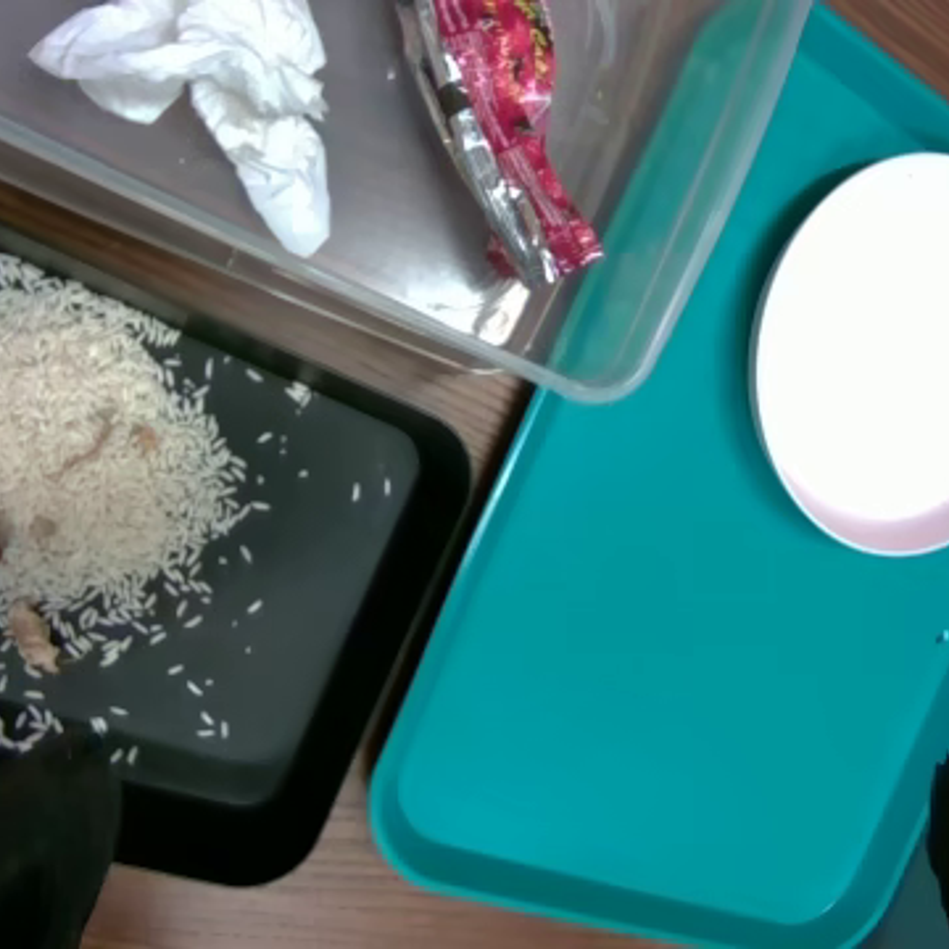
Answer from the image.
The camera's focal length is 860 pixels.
(1) What is the Euclidean distance from the gripper fingertips to the tissue located at [141, 48] (millimeters)? Reply in plain English.
Solution: The tissue located at [141, 48] lies roughly 254mm from the fingertips.
